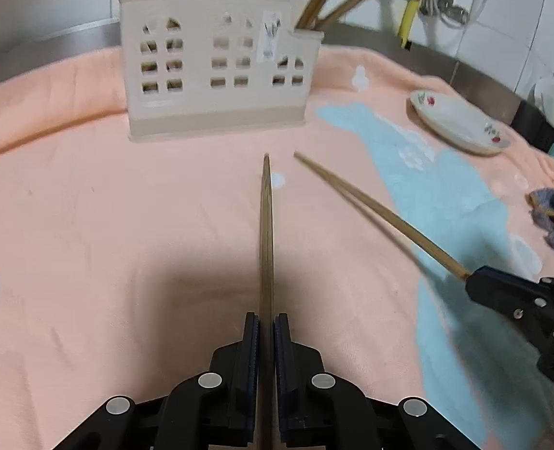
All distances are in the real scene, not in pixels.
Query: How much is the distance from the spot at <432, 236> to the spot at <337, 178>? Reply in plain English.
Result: As the crow flies, the spot at <432, 236> to the spot at <337, 178> is 93mm.
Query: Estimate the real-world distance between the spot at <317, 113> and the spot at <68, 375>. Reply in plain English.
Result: Measured point to point, the spot at <317, 113> and the spot at <68, 375> are 362mm apart.
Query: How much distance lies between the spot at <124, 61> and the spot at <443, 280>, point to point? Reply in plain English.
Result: The distance separating the spot at <124, 61> and the spot at <443, 280> is roughly 306mm.
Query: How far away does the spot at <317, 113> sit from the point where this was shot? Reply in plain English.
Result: Along the camera's viewing axis, the spot at <317, 113> is 354mm out.
